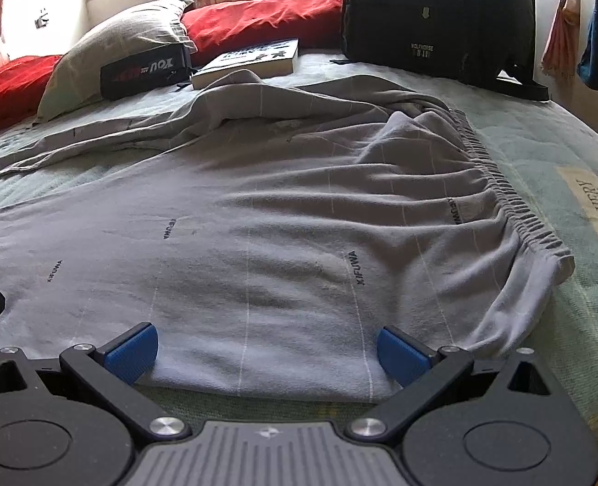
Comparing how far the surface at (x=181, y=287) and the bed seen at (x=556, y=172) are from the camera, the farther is the bed seen at (x=556, y=172).
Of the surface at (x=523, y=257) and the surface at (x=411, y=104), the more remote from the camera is the surface at (x=411, y=104).
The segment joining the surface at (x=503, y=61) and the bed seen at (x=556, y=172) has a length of 39.7 centimetres.
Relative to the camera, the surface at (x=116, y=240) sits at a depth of 20.3 centimetres.
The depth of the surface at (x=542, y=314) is 14.6 centimetres.
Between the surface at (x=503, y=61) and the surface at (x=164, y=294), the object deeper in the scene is the surface at (x=503, y=61).
